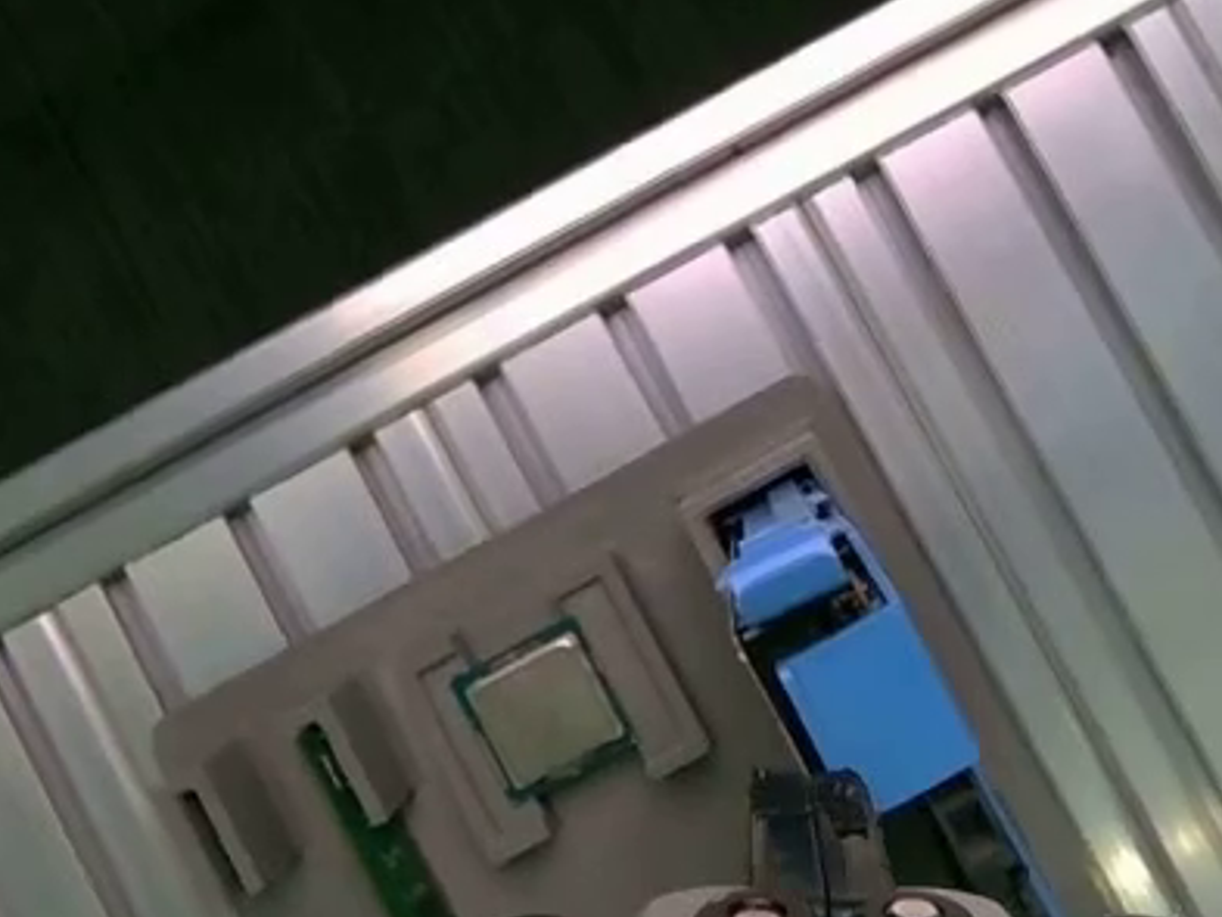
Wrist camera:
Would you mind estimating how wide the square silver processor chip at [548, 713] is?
about 0.033 meters
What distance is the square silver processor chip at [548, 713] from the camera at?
about 0.317 meters
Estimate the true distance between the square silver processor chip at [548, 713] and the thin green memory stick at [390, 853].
about 0.053 meters
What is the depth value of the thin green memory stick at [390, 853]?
about 0.312 meters
